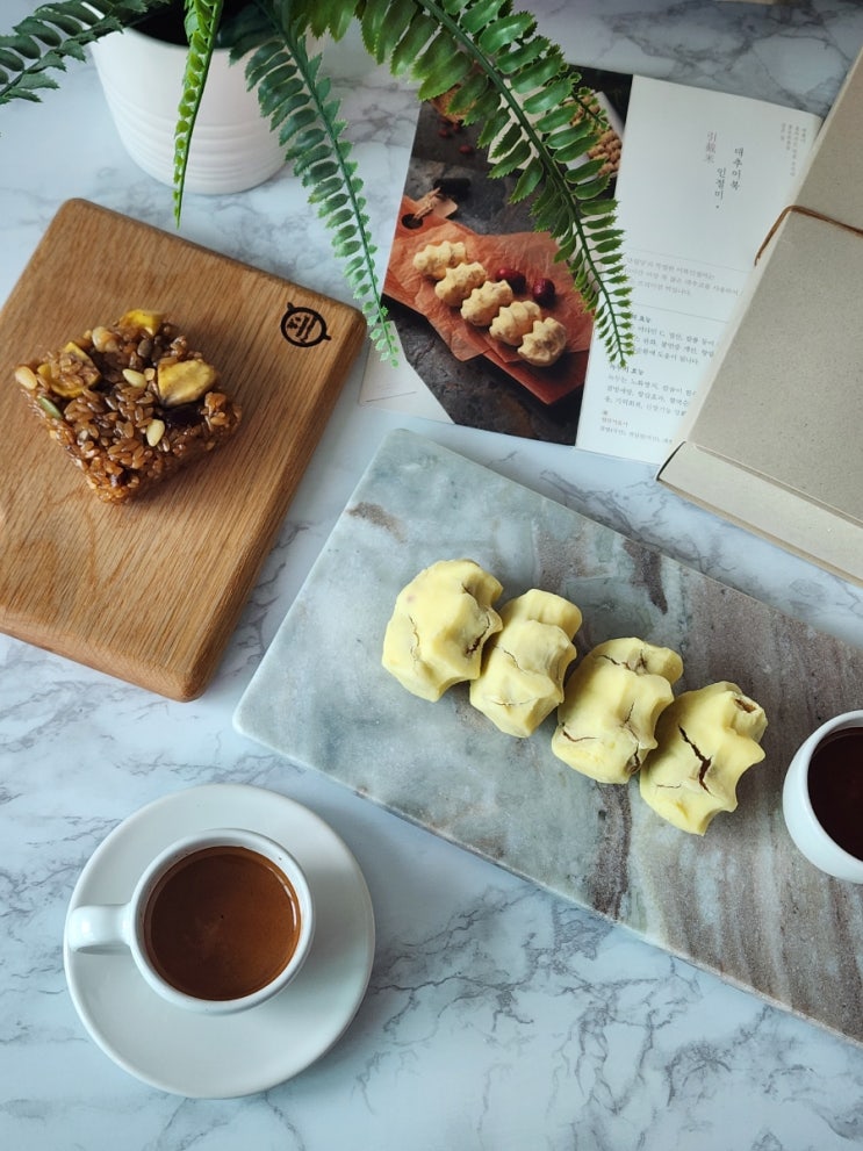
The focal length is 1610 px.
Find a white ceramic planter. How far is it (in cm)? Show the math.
Location: (157, 103)
Endpoints: (92, 45), (268, 175)
Apparent size = sqrt((268 - 92)^2 + (175 - 45)^2) = 219 px
True size: about 8.9 cm
Distance = focal length * true size / apparent size = 1610 * 8.9 / 219 = 65.4 cm
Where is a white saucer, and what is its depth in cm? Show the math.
Location: (246, 1033)
Endpoints: (160, 1088), (300, 805)
Apparent size = sqrt((300 - 160)^2 + (1088 - 805)^2) = 316 px
True size: about 11.9 cm
Distance = focal length * true size / apparent size = 1610 * 11.9 / 316 = 60.6 cm
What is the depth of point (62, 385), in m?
0.63
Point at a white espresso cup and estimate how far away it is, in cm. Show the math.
Location: (208, 921)
Endpoints: (66, 940), (313, 907)
Apparent size = sqrt((313 - 66)^2 + (940 - 907)^2) = 249 px
True size: about 9.1 cm
Distance = focal length * true size / apparent size = 1610 * 9.1 / 249 = 58.8 cm
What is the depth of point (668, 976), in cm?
64.3
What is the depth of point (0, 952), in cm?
62.5
